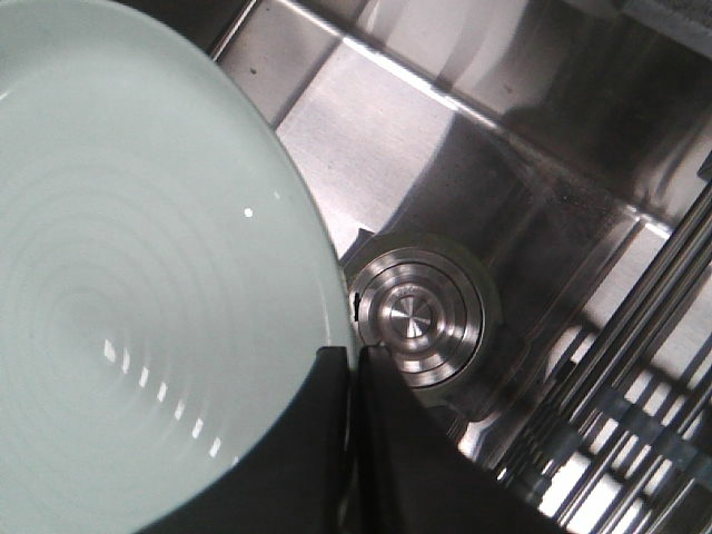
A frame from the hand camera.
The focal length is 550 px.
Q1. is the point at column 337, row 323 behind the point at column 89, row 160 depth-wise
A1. No

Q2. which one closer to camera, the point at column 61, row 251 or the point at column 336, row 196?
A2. The point at column 61, row 251

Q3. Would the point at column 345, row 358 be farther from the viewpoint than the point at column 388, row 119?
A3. No

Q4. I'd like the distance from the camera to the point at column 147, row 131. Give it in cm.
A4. About 14.7 centimetres

